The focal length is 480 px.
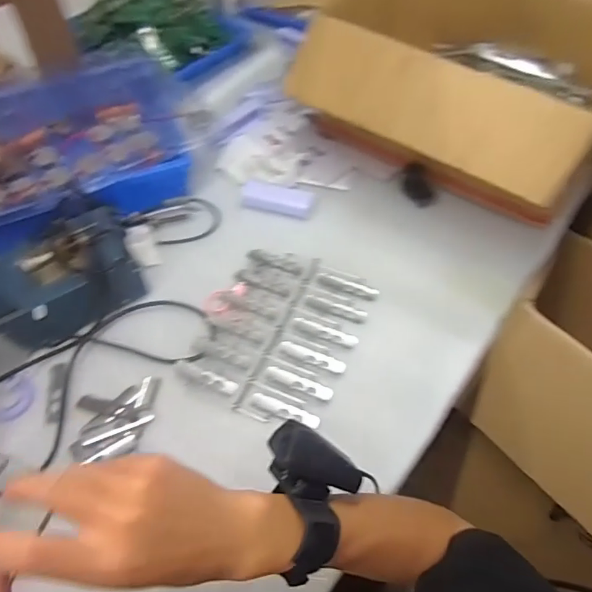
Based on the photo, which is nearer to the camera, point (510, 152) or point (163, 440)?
point (163, 440)

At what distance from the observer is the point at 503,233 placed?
0.691 metres

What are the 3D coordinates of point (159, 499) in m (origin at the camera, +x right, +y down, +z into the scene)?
(-0.075, 0.112, 0.248)

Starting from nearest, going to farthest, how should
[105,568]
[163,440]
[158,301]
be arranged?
[105,568] → [163,440] → [158,301]

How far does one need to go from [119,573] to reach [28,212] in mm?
514

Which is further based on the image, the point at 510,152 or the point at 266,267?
the point at 266,267

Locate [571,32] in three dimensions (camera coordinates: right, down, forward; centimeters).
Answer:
(37.1, -34.8, 72.7)

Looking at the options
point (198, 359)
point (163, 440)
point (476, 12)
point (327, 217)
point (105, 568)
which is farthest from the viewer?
point (476, 12)

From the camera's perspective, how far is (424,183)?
2.365 feet

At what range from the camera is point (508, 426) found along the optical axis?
24.42 inches

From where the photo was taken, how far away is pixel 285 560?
0.935 ft

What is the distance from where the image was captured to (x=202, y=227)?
710mm

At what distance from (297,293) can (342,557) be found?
0.352m

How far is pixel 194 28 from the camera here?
98.0cm

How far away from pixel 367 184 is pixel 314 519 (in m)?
0.554

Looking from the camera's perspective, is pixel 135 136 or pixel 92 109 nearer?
pixel 135 136

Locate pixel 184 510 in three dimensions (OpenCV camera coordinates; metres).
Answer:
(-0.063, 0.121, 0.255)

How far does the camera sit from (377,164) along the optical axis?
2.513 ft

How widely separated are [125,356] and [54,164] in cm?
28.8

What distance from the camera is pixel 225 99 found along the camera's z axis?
841 mm

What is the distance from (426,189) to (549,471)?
0.416 m

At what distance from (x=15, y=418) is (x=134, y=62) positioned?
0.570 metres

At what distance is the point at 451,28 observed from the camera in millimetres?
822
